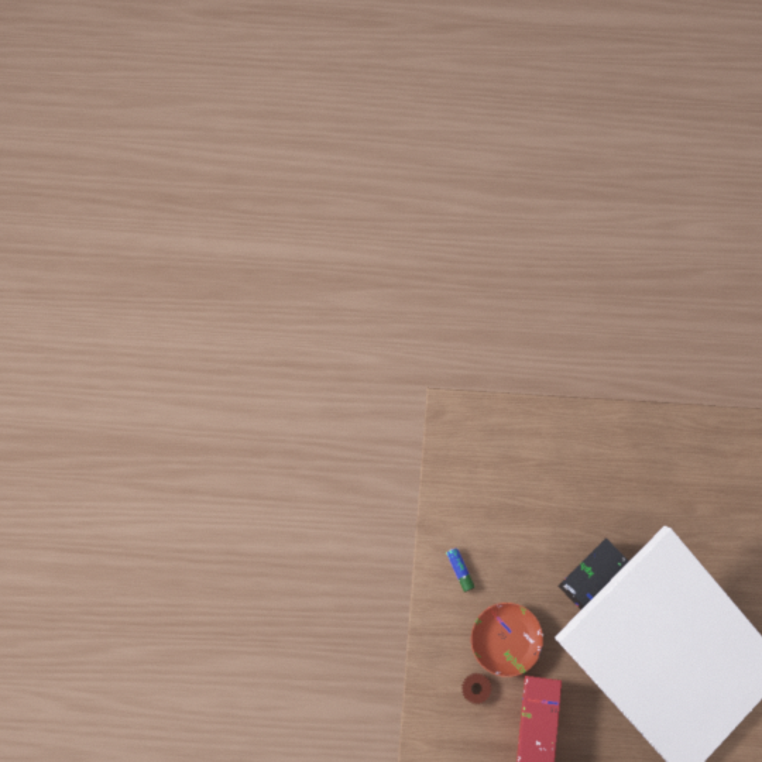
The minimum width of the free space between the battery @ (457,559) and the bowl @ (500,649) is 2.9 cm.
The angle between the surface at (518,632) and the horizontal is 0°.
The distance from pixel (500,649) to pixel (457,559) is 11.2 cm.
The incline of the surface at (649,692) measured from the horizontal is 23°.
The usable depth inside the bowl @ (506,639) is 1.6 cm.
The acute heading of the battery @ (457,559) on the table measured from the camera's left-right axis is 67°.
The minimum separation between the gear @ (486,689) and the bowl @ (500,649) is 0.7 cm.
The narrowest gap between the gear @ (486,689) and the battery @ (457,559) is 9.0 cm.
